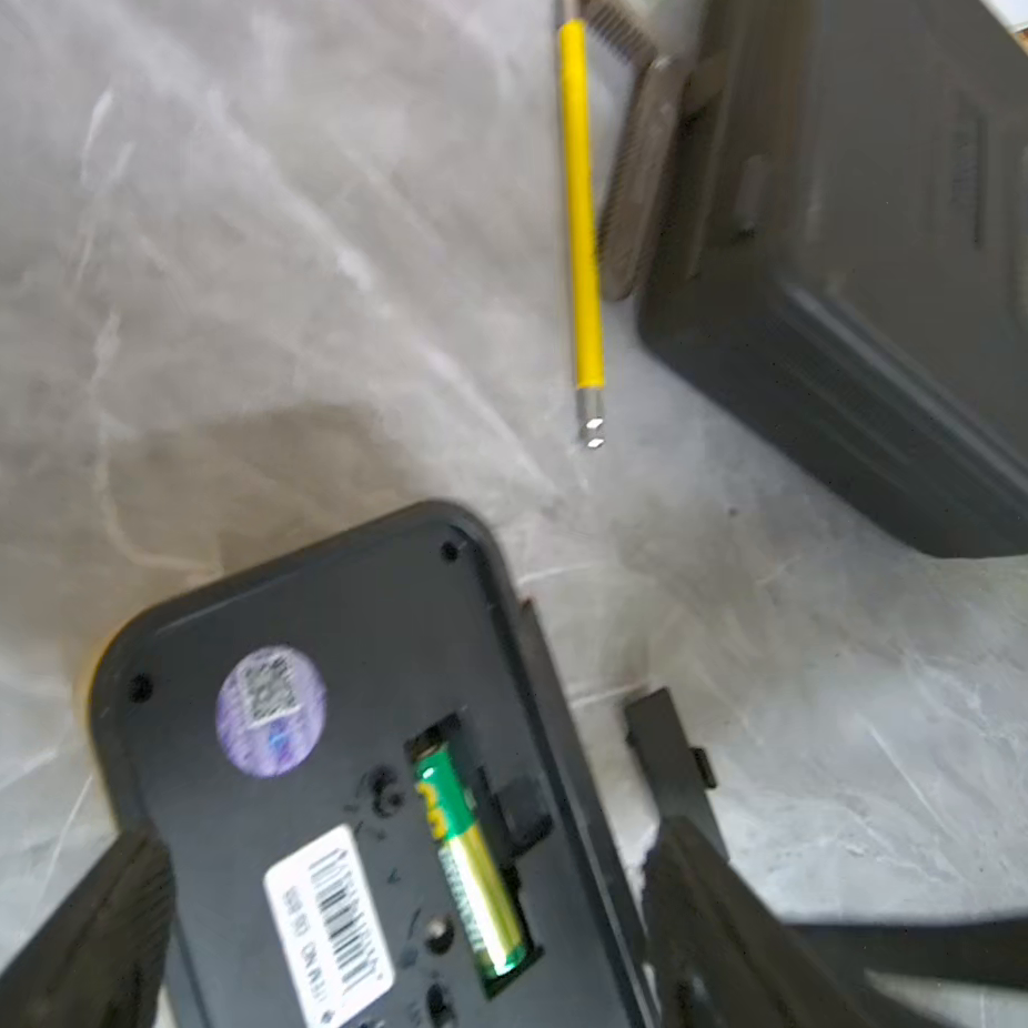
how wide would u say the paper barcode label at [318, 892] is about 2.0 cm
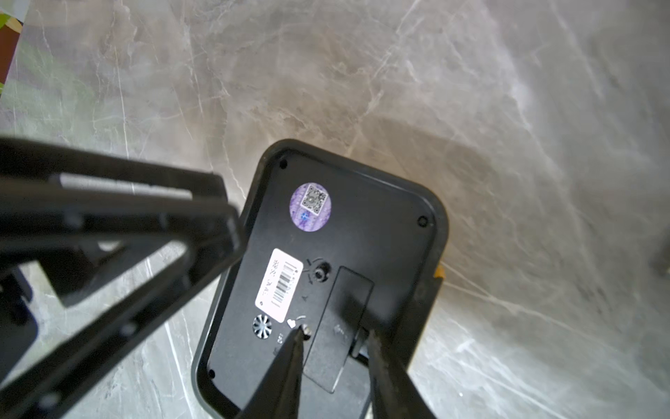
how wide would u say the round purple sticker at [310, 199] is about 2.3 cm
